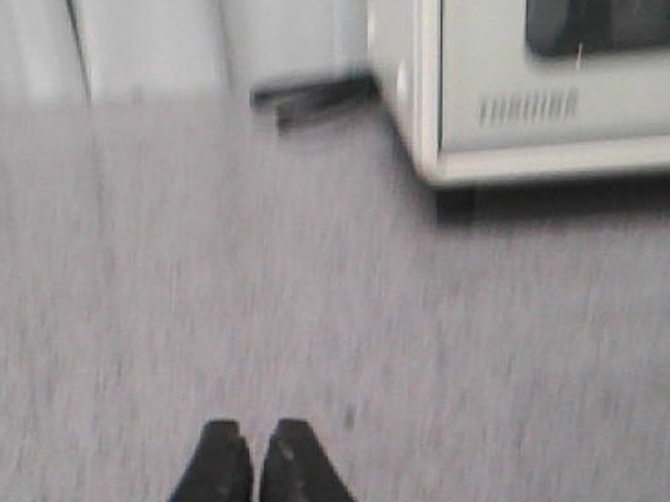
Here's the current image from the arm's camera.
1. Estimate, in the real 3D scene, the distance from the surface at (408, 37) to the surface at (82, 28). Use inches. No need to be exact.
It comes to 13 in.
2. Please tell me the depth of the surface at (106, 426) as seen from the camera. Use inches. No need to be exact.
Depth: 11 in.
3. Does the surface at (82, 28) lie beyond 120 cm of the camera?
Nope
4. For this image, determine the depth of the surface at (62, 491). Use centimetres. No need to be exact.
Estimated at 26 cm.
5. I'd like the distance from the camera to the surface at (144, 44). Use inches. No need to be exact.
Around 25 in.
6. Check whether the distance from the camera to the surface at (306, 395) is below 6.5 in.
Nope
